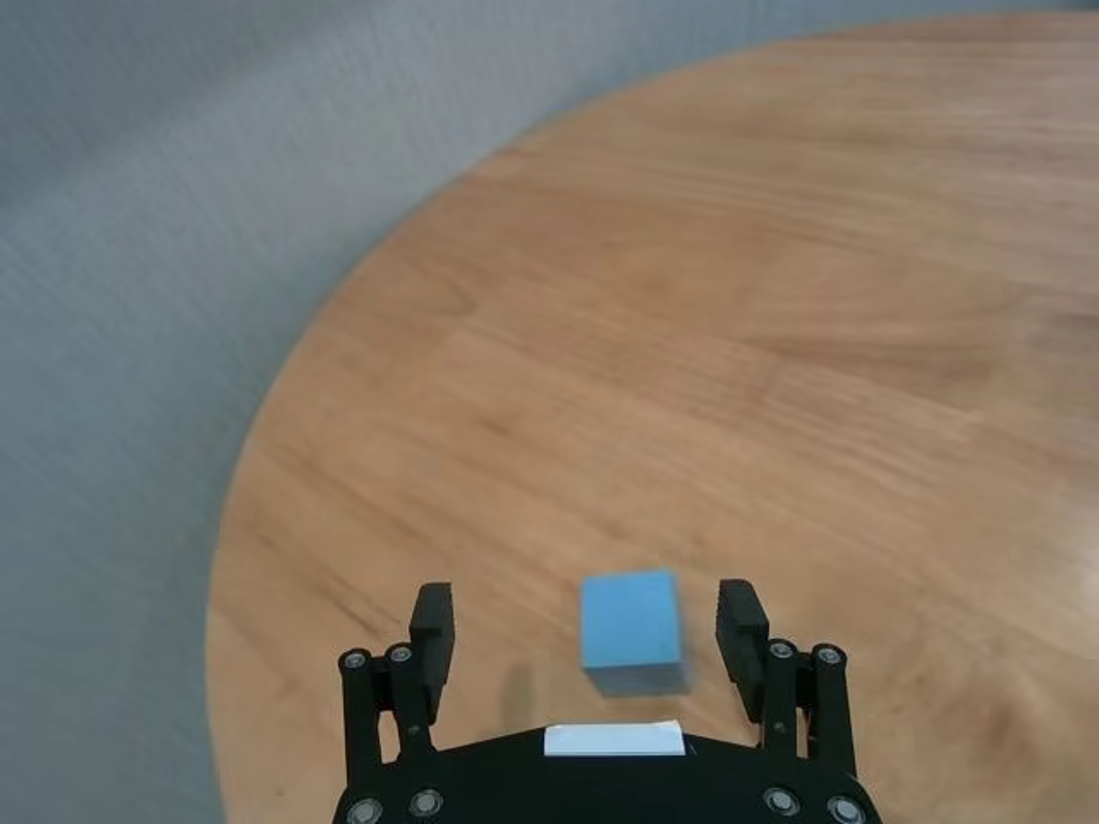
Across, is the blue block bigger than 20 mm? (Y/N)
Y.

